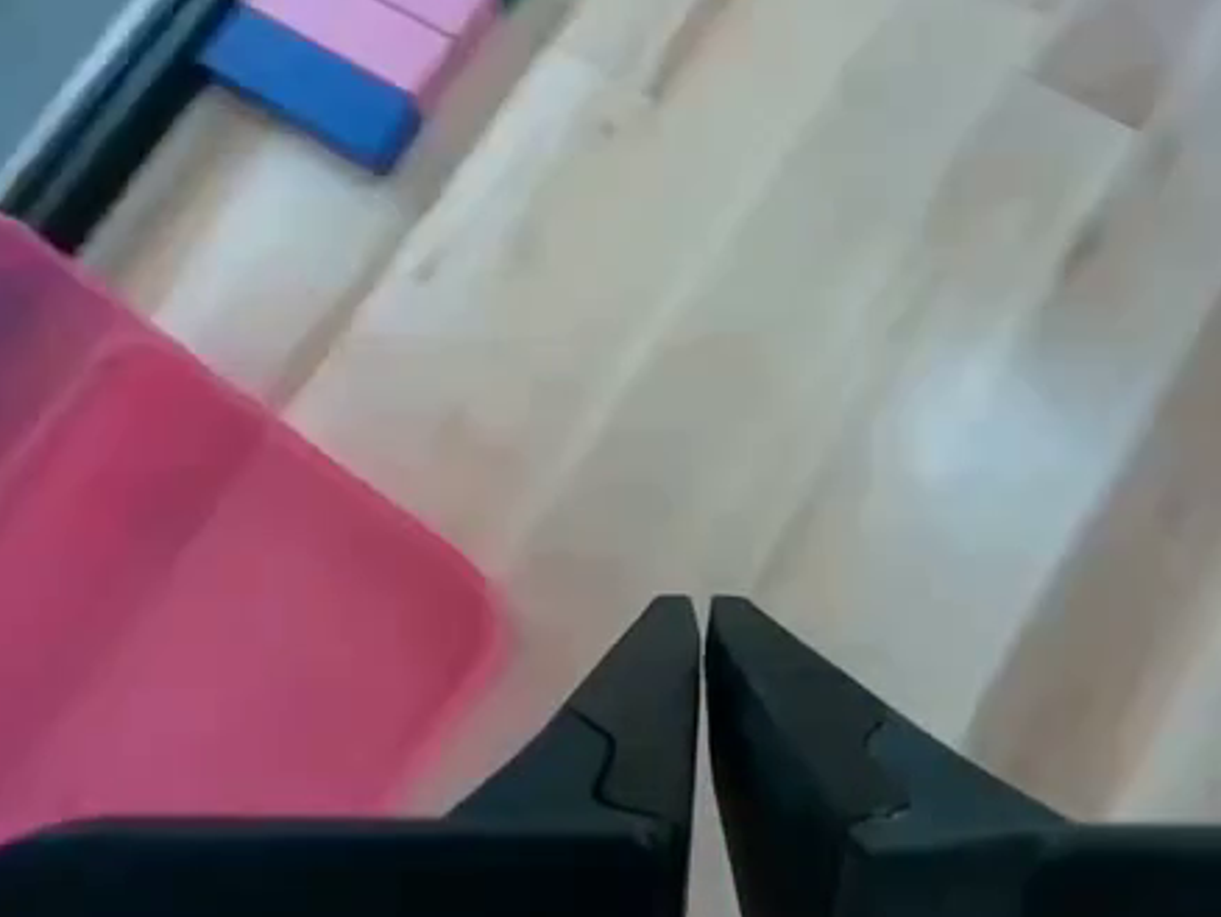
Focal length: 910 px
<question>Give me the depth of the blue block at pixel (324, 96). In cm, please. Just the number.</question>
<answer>28.8</answer>
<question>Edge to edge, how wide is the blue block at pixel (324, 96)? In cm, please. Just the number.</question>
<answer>2.6</answer>
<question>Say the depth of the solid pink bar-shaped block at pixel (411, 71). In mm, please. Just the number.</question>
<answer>287</answer>
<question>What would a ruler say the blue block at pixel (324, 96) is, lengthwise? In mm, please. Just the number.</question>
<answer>75</answer>
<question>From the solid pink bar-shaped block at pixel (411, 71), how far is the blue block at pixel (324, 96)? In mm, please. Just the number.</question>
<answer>29</answer>
